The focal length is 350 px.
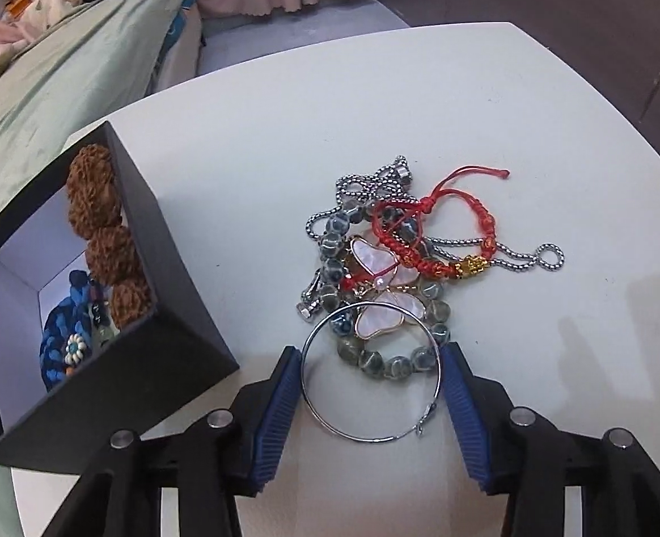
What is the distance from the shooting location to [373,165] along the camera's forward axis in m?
0.170

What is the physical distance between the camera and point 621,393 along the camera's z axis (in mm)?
96

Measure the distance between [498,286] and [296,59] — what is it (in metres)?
0.221

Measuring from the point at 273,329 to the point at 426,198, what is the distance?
8.5cm

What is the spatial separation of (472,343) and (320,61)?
22.1 centimetres

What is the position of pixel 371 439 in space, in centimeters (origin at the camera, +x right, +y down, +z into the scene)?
(1.3, 5.8, 10.8)

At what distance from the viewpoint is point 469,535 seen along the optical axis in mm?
85

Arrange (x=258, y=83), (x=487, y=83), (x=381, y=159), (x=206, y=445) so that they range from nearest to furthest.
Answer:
(x=206, y=445)
(x=381, y=159)
(x=487, y=83)
(x=258, y=83)

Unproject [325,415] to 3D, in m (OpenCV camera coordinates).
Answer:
(-0.003, 0.051, 0.115)

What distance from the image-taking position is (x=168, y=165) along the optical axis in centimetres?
19.3

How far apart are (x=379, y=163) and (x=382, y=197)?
26 mm

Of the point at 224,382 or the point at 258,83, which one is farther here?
the point at 258,83

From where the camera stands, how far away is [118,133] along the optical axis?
0.224 m

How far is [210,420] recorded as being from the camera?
7.8 cm

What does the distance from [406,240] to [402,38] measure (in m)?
0.205

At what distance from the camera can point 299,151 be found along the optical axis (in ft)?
0.594

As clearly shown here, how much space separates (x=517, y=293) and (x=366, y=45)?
0.725ft

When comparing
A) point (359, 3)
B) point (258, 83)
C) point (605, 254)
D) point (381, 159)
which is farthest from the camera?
point (359, 3)

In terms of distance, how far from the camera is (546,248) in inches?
5.27

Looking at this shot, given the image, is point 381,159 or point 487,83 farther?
point 487,83

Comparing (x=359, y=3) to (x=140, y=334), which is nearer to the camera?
(x=140, y=334)

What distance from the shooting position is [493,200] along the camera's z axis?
0.493ft

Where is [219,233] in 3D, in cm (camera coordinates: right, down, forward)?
(-5.3, -1.6, 16.1)
